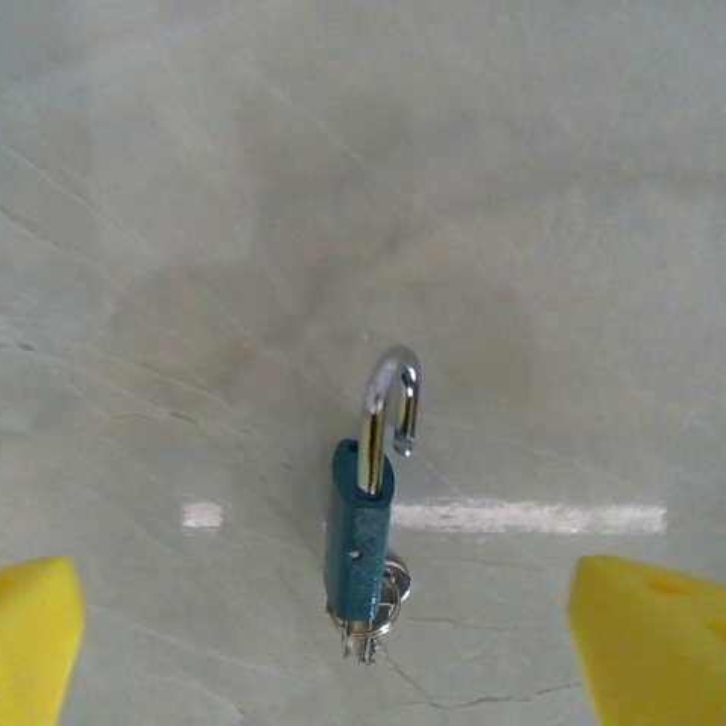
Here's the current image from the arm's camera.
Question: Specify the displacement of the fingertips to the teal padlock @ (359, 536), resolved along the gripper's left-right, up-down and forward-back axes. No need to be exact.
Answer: 0.01 m right, then 0.00 m up, then 0.01 m forward

